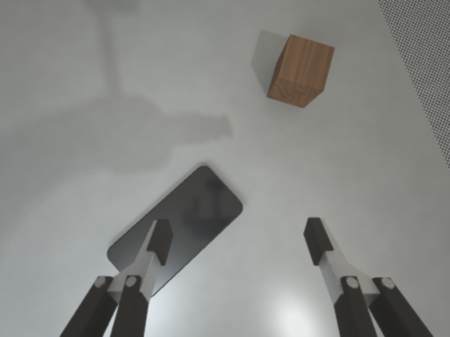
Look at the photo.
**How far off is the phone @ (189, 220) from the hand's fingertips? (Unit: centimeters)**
11.3

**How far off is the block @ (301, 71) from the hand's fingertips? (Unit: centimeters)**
17.0

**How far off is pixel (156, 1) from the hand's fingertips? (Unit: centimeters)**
29.5

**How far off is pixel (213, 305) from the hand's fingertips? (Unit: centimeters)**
15.8

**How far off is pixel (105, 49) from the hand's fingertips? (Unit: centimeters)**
26.8

